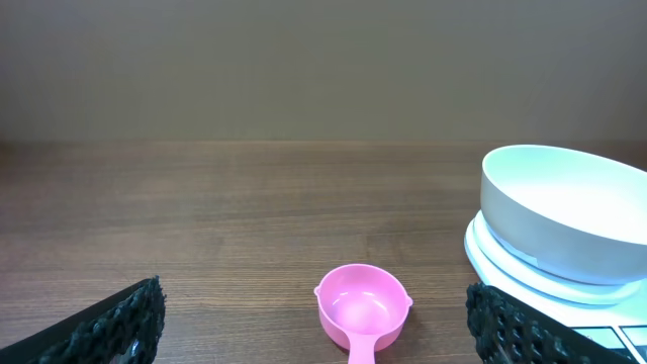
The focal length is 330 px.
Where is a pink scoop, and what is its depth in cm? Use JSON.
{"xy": [365, 301], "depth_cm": 28.9}
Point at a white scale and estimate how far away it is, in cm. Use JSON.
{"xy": [603, 309], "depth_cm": 26.9}
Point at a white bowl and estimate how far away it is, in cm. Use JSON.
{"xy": [564, 196], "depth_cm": 36.2}
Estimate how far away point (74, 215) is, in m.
0.388
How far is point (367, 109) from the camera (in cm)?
59.7
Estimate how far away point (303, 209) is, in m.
0.418
